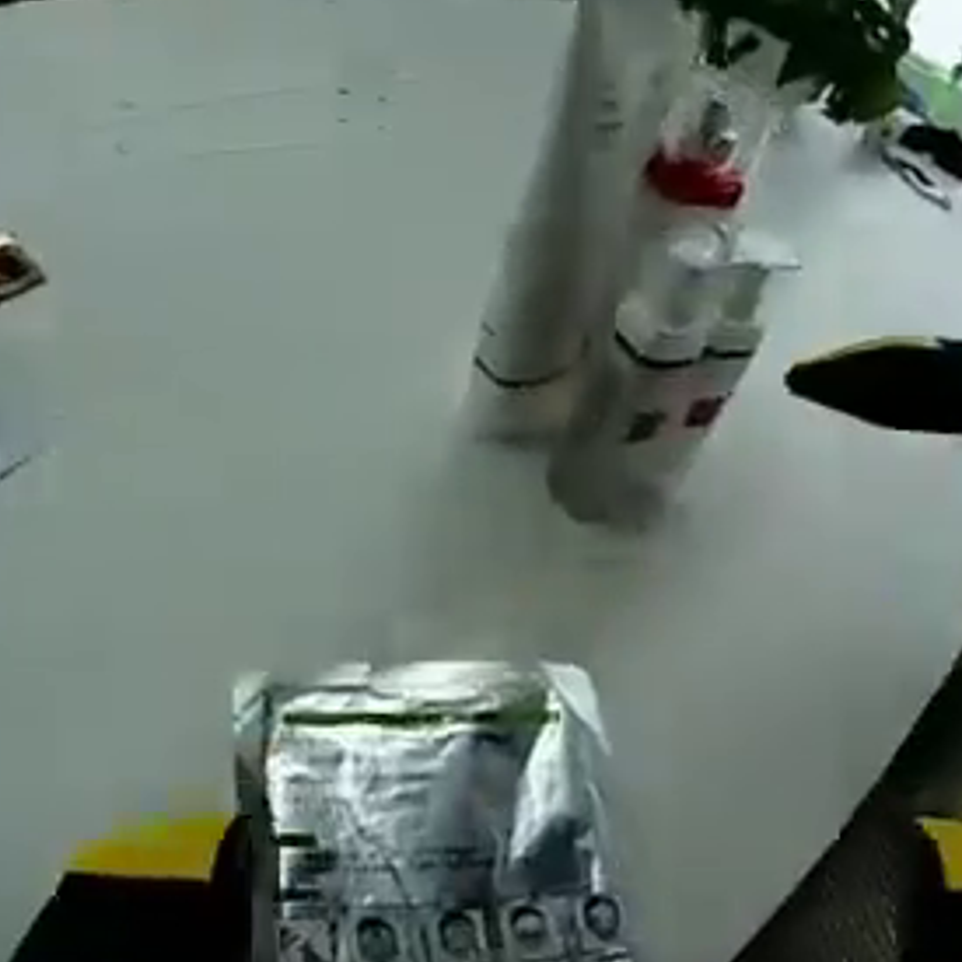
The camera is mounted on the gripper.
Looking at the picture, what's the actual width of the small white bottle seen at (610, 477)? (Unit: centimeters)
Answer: About 3.4 centimeters, judging by the image.
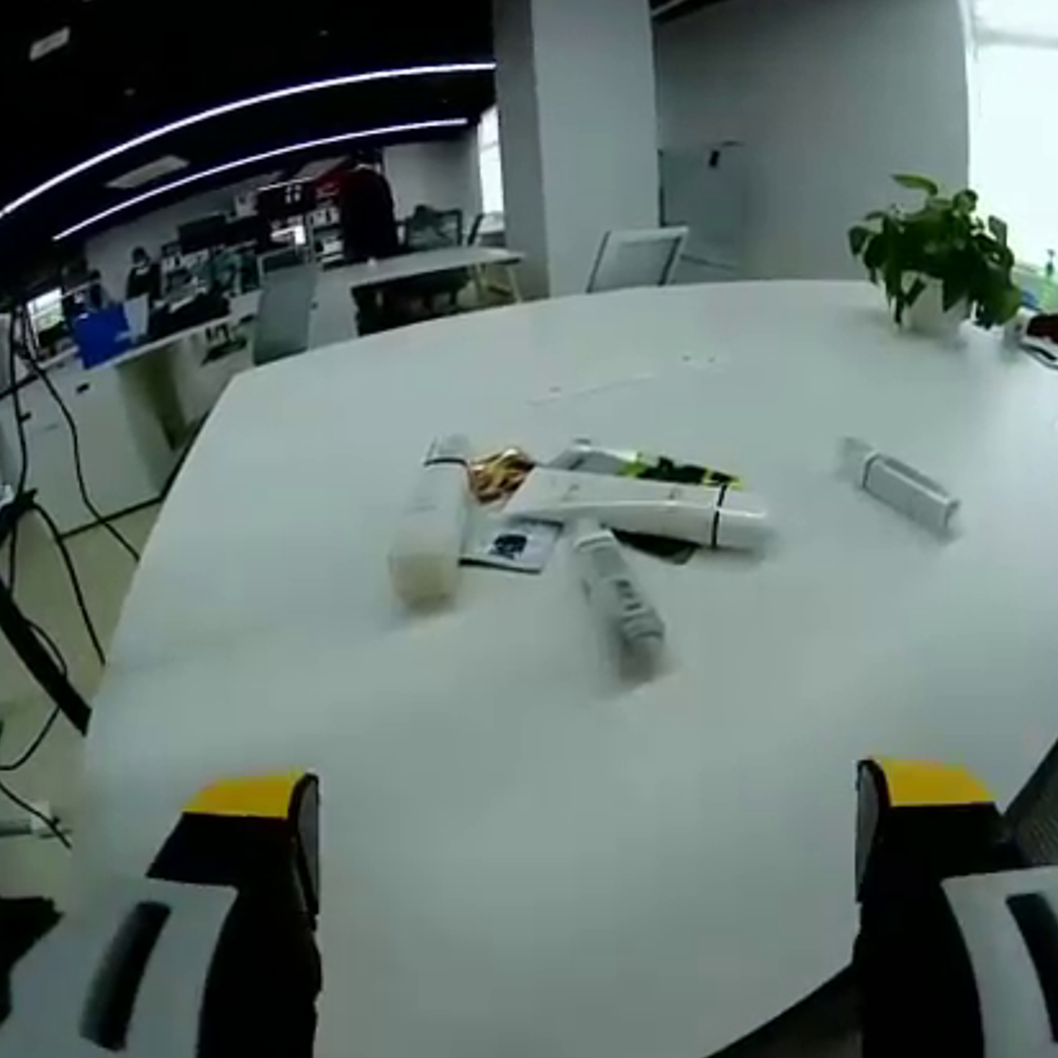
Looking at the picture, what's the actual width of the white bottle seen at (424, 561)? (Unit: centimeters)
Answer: About 4.4 centimeters, judging by the image.
